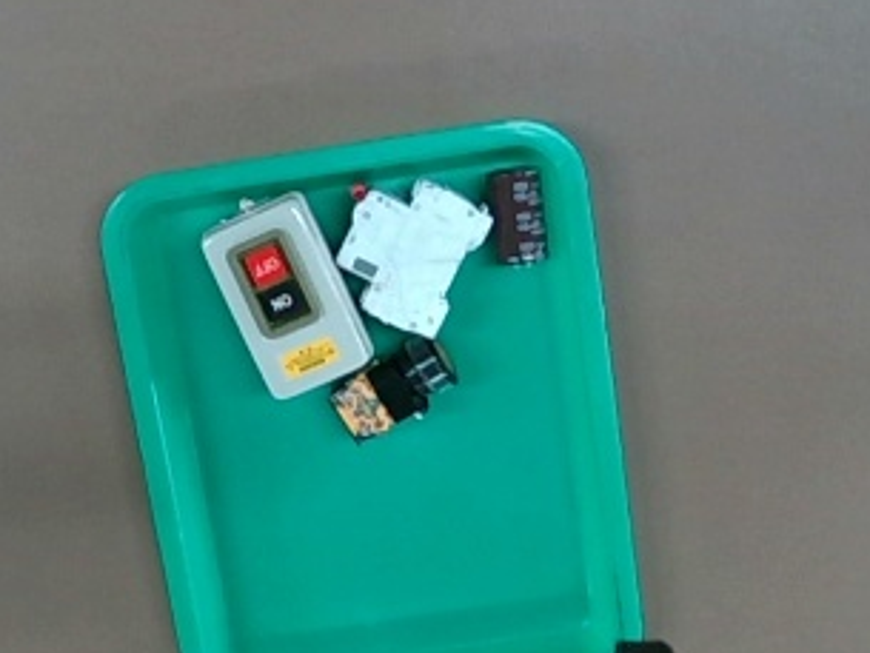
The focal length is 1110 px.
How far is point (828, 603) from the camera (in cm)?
65.7
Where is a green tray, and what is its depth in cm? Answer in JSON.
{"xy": [440, 566], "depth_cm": 65.1}
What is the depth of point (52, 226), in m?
0.624
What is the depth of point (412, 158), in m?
0.597
